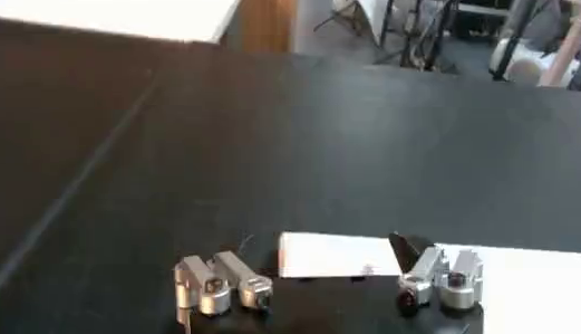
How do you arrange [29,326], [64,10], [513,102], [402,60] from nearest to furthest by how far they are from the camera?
[29,326], [513,102], [64,10], [402,60]

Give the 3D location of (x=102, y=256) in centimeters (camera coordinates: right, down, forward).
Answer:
(-12.1, 5.7, 24.3)

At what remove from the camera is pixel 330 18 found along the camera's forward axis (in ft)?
11.578

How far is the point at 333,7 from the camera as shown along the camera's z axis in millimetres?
3773

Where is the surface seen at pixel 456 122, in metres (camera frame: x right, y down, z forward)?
(0.201, -0.054, 0.433)

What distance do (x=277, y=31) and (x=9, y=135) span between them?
76.7cm

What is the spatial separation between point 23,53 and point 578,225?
2.055 ft

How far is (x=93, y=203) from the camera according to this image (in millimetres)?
277

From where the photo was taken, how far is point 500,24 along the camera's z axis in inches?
141.45

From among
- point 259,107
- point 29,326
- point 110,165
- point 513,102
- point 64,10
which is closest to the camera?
point 29,326

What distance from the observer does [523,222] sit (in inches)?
11.98

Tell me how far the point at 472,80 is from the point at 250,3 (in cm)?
70.4

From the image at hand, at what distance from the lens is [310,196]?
1.004 feet

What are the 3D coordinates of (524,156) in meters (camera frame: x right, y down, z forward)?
(0.255, -0.011, 0.386)

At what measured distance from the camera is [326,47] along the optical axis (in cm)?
301.3

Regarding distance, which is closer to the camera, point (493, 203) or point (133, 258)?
point (133, 258)

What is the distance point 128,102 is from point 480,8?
406.9cm

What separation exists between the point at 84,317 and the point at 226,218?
0.346 ft

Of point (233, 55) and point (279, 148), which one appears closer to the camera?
point (279, 148)

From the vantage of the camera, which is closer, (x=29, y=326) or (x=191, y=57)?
(x=29, y=326)

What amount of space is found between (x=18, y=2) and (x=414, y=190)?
684mm

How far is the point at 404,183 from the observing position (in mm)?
331

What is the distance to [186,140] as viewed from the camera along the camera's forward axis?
351 millimetres
